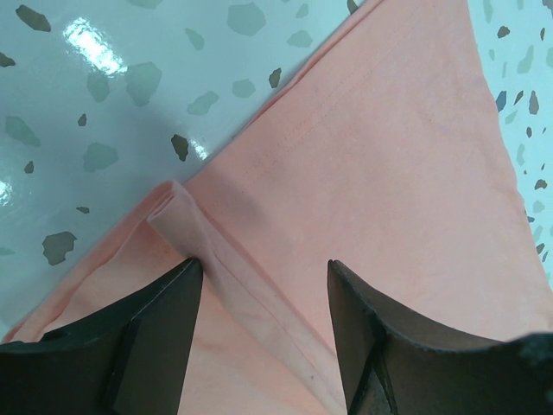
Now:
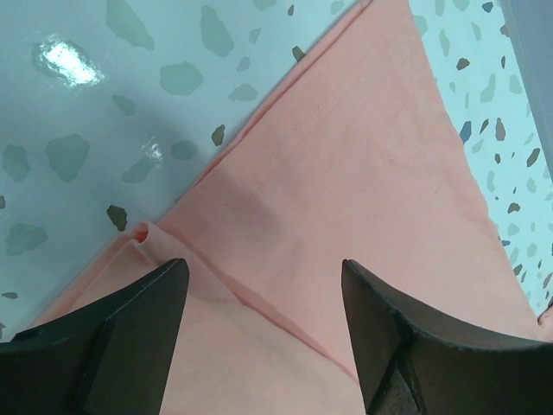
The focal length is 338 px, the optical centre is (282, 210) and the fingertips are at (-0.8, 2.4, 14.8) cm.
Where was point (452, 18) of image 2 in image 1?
out of view
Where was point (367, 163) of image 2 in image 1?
[407, 121]
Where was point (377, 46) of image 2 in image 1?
[425, 4]
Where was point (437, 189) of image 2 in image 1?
[470, 155]
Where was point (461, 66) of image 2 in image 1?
[502, 34]
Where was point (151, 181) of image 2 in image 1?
[212, 115]
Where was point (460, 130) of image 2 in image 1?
[496, 98]
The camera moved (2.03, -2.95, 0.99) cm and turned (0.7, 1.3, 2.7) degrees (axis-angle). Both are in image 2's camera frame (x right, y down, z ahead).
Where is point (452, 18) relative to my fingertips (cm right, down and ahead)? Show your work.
Same point in image 1: out of view, so can't triangulate
Depth ≈ 21.4 cm
Right of the camera ≈ 10.9 cm
Down from the camera ≈ -12.3 cm
From the fingertips = (right, down, depth) - fingertips = (10.9, -12.3, 21.4) - (-0.8, 2.4, 14.8) = (11.7, -14.7, 6.6) cm
Between the fingers? no
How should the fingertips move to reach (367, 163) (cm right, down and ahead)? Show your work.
Same point in image 1: (407, 121)
Lens distortion: small
With the camera's turn undone = (407, 121) rotated by (-0.7, -1.3, -2.7) degrees = (394, 121)
Shift in y = 121 - 163 = -42 px
Pixels from centre = 121 - 210 = -89 px
Depth = (focal length · move down - pixels from centre · move ahead) / shift = (338 · (-2.95) - (-89) · 0.99) / (-42) = (-997.1 - (-88.11)) / (-42) = -908.99 / (-42) = 21.6 cm
Right of the camera = (x - centre x) · depth / focal length = (367 - 282) · 21.6 / 338 = 5.4 cm
Down from the camera = (y - centre y) · depth / focal length = (163 - 210) · 21.6 / 338 = -3.0 cm
From the fingertips = (right, down, depth) - fingertips = (5.4, -3.0, 21.6) - (-0.8, 2.4, 14.8) = (6.2, -5.4, 6.8) cm
Between the fingers? no
